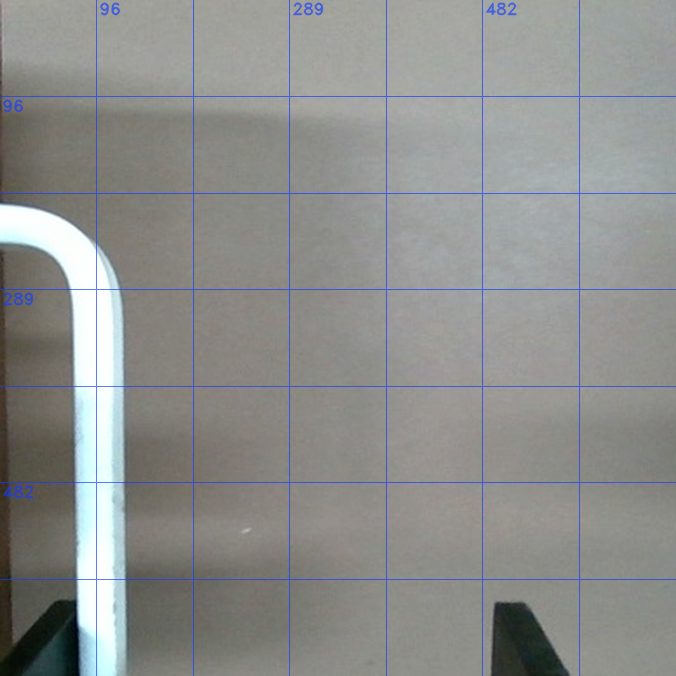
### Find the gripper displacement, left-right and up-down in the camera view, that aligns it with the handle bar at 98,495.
left 0.035 m, up 0.047 m

